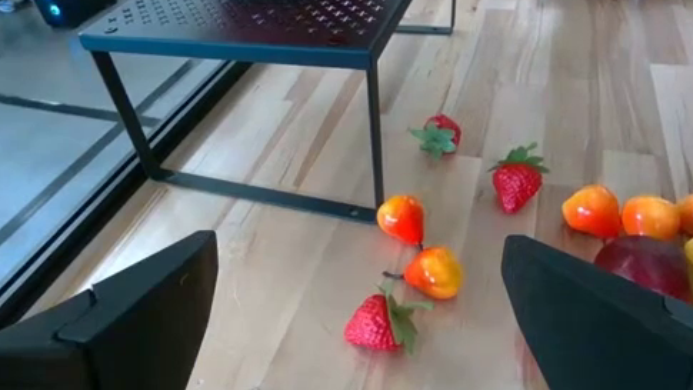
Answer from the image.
Looking at the picture, what's the actual width of the strawberry located at 517,170?
Answer:
3.7 cm
How much is the distance from the strawberry located at 517,170 to the black perforated metal stand located at 317,20?
Answer:
17.1 cm
